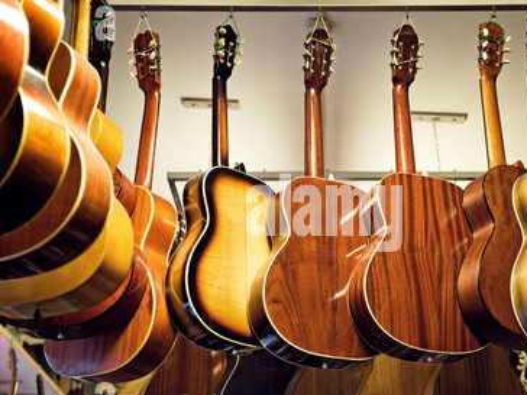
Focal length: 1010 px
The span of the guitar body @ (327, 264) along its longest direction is 1.6 feet.
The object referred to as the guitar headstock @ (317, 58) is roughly 0.6 feet long.
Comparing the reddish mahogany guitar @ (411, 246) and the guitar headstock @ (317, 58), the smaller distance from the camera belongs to the reddish mahogany guitar.
